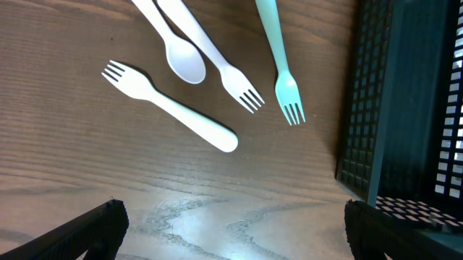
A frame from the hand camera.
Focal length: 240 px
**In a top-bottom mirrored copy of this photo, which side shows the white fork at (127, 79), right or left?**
left

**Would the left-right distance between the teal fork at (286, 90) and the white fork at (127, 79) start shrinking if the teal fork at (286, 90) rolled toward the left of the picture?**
yes

